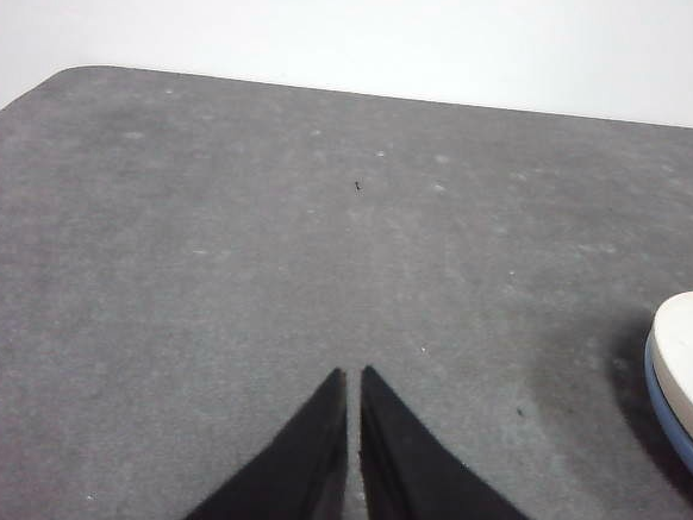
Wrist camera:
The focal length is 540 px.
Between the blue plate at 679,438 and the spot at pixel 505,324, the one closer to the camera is the blue plate at 679,438.
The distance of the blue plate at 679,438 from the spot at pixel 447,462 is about 0.214 metres.
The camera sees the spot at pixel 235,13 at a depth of 0.652 metres.
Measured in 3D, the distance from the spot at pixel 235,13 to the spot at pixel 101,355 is 0.509 metres.
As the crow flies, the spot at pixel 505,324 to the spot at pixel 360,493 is 0.154 metres.
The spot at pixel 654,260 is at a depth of 0.428 metres.
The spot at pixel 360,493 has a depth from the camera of 0.230 metres.
